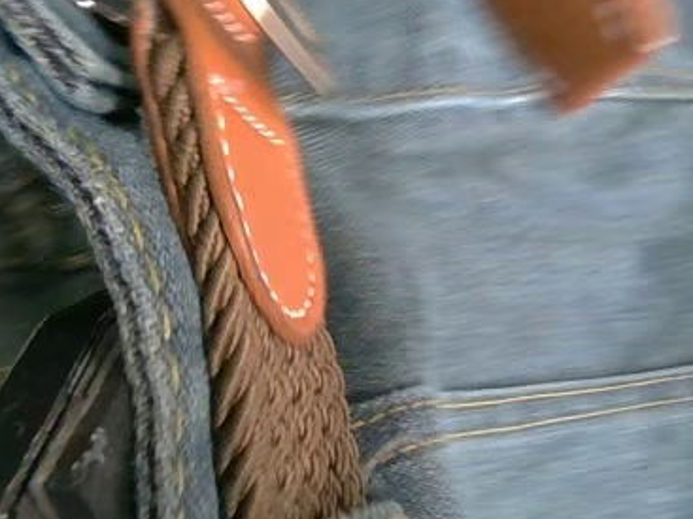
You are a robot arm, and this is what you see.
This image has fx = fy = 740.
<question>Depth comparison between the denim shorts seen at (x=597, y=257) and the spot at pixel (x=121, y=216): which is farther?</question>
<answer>The denim shorts seen at (x=597, y=257) is deeper.</answer>
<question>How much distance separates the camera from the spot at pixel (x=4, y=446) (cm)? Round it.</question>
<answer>6 cm from the camera.</answer>
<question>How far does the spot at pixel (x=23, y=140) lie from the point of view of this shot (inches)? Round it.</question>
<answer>About 3 in from the camera.</answer>
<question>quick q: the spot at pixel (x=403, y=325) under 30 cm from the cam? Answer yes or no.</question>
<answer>Yes.</answer>
